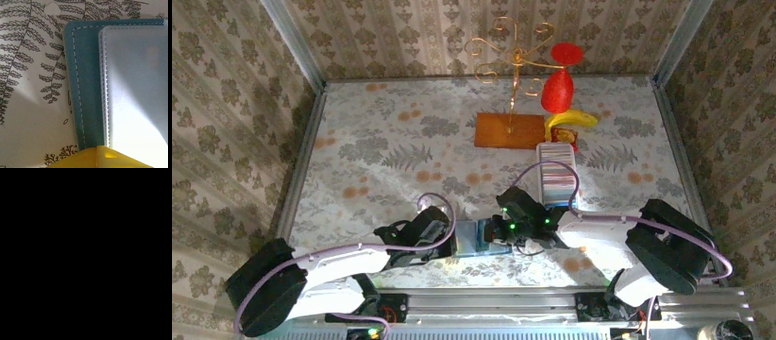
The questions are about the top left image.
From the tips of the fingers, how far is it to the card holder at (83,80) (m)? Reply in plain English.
Distance from the fingertips to the card holder at (83,80): 0.040 m.
